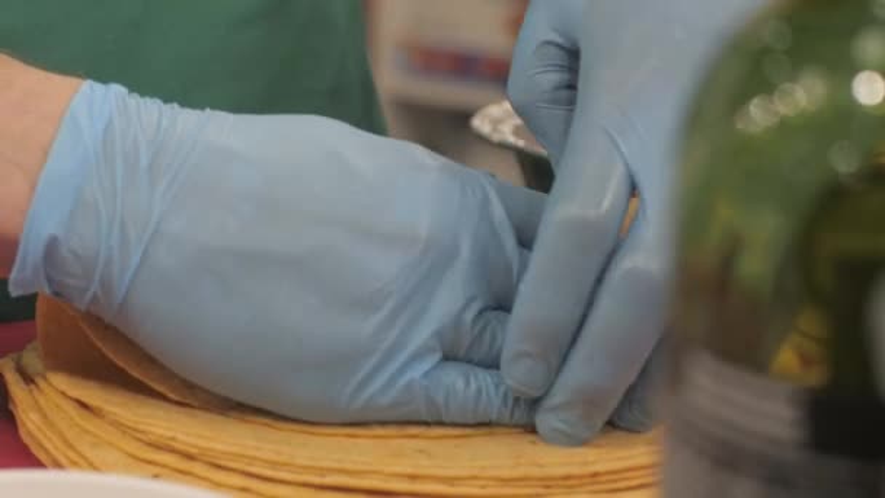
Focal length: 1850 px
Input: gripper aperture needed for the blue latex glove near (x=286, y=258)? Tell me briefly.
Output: 0.092 m or so.
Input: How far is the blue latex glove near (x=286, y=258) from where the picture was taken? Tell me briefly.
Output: Maybe 0.572 m.
